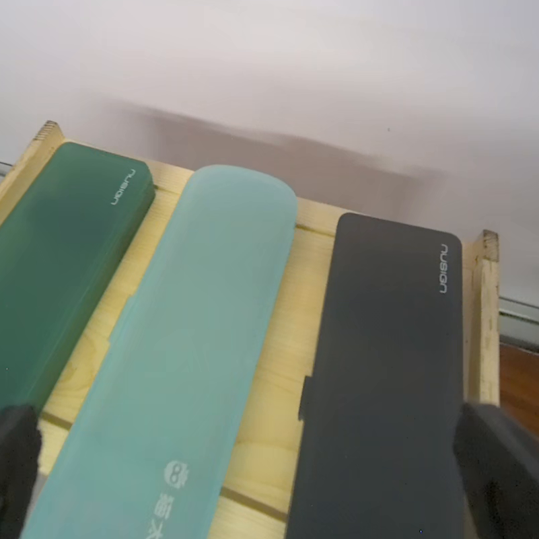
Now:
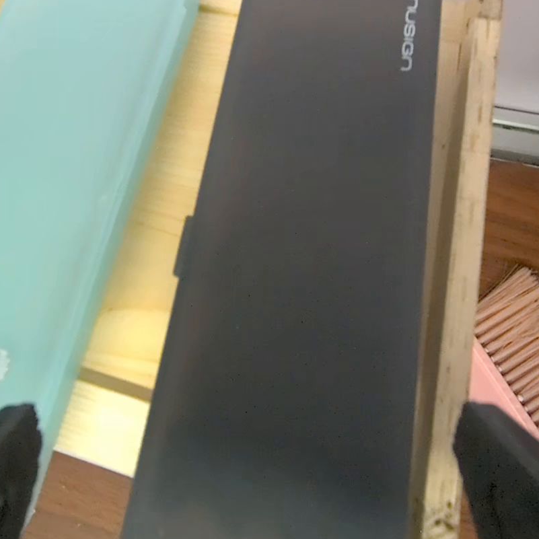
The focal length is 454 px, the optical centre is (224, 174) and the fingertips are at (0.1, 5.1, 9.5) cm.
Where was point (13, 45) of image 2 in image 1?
[183, 244]
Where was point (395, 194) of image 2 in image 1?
[432, 376]
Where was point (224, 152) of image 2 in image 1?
[330, 332]
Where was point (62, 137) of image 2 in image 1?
[215, 314]
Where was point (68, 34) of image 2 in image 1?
[214, 240]
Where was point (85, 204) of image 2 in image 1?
[232, 364]
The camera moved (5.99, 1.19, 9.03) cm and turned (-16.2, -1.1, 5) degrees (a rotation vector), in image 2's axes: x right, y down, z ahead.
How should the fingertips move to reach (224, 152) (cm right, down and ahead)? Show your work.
Same point in image 1: (330, 332)
Lens distortion: small
With the camera's turn undone = (330, 332) rotated by (16.2, 1.1, -5) degrees = (341, 189)
Disparity in x = 341 - 224 = 117 px
Pixels from centre = 341 - 224 = 117 px
Depth = (focal length * move right - pixels from centre * move ahead) / disparity = (454 * 5.99 - 117 * 9.03) / 117 = (2719.46 - 1056.51) / 117 = 1662.95 / 117 = 14.2 cm
Right of the camera = (x - centre x) * depth / focal length = (224 - 224) * 14.2 / 454 = 0.0 cm
Down from the camera = (y - centre y) * depth / focal length = (152 - 174) * 14.2 / 454 = -0.7 cm
Offset = (right, down, depth) - fingertips = (0.0, -0.7, 14.2) - (0.1, 5.1, 9.5) = (-0.1, -5.8, 4.7) cm
Is that point where the fingertips would close? no
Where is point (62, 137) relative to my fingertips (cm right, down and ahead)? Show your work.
Same point in image 1: (215, 314)
Lens distortion: small
With the camera's turn undone = (215, 314) rotated by (16.2, 1.1, -5) degrees = (230, 181)
Disparity in x = 230 - 62 = 168 px
Pixels from centre = 230 - 224 = 6 px
Depth = (focal length * move right - pixels from centre * move ahead) / disparity = (454 * 5.99 - 6 * 9.03) / 168 = (2719.46 - 54.18) / 168 = 2665.28 / 168 = 15.9 cm
Right of the camera = (x - centre x) * depth / focal length = (62 - 224) * 15.9 / 454 = -5.7 cm
Down from the camera = (y - centre y) * depth / focal length = (137 - 174) * 15.9 / 454 = -1.3 cm
Offset = (right, down, depth) - fingertips = (-5.7, -1.3, 15.9) - (0.1, 5.1, 9.5) = (-5.8, -6.4, 6.4) cm
Is that point where the fingertips would close? no
